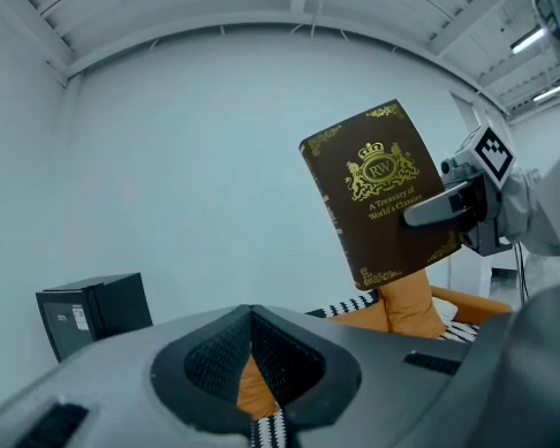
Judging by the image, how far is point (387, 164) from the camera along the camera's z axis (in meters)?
0.214

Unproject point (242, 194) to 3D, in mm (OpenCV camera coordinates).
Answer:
(-187, -153, 853)

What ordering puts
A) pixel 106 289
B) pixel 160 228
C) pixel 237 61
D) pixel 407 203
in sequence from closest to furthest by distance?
pixel 407 203 < pixel 106 289 < pixel 160 228 < pixel 237 61

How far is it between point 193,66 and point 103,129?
0.730 m

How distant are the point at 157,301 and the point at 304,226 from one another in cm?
88.0

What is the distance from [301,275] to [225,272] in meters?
0.392

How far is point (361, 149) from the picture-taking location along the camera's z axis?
0.726 ft

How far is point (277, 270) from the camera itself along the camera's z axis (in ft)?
2.865

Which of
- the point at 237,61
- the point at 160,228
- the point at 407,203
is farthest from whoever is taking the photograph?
the point at 237,61

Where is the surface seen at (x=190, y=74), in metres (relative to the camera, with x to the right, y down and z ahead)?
(-0.532, -0.979, 0.807)

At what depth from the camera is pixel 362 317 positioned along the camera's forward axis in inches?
31.35

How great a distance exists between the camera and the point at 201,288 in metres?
0.786

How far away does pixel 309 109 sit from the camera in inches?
37.73

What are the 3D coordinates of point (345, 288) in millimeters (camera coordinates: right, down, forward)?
(372, 359, 942)

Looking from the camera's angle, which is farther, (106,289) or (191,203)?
(191,203)

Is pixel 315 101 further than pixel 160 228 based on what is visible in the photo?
Yes

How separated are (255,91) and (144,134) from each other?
710 mm

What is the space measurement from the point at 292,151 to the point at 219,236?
0.601 m

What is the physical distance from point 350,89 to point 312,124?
498mm

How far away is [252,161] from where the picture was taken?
871 millimetres

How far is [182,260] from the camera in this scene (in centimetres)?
77.1

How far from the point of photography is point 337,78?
1024mm
